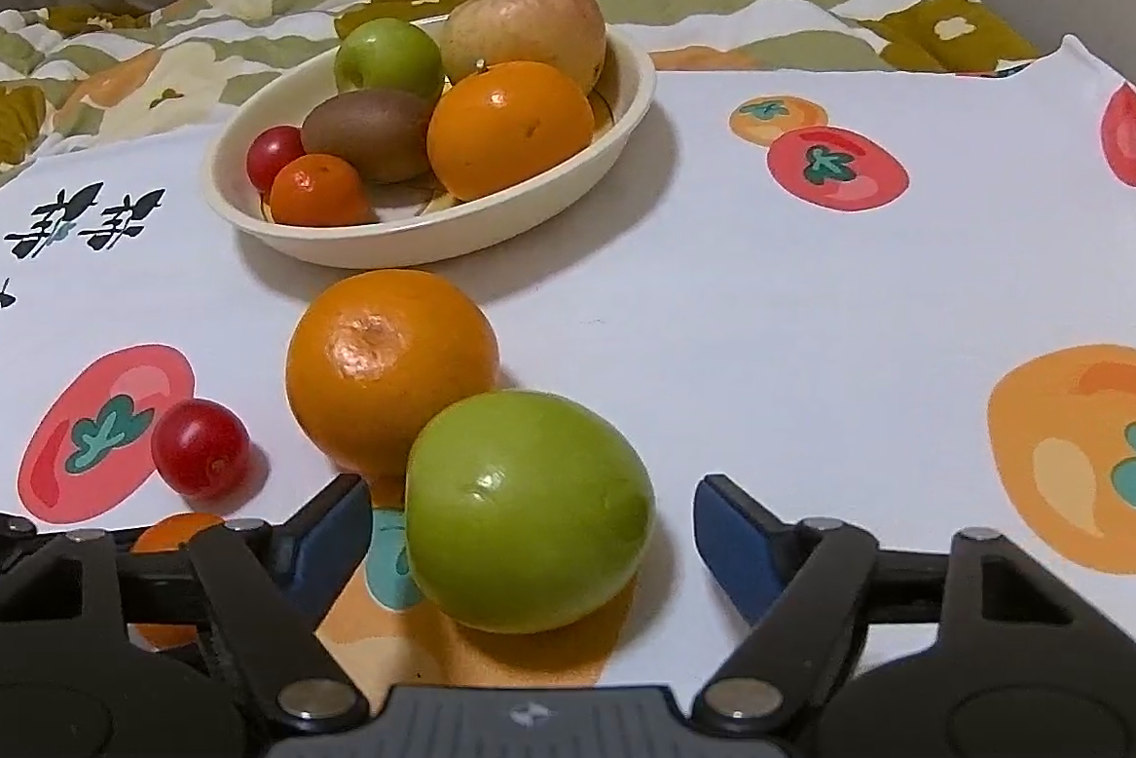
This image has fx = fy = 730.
If the photo is revealed on screen with a downward wipe, which of the large orange @ 388,347 or the green apple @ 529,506 shows up first?
Answer: the large orange
Would tapping the brown kiwi from the right move it closer to the middle of the image?
Answer: no
Cutting a taut straight cable from the camera to each object, which object, the brown kiwi or the large orange @ 388,347, gets the longer cable?
Answer: the brown kiwi
A robot must reject the incorrect claim about distance to the camera. Which does it reject: the brown kiwi is nearer or the green apple is nearer?
Answer: the brown kiwi is nearer
In a list sorted by increasing x-coordinate, would an object exactly at the image centre come before or after the brown kiwi?
Answer: after
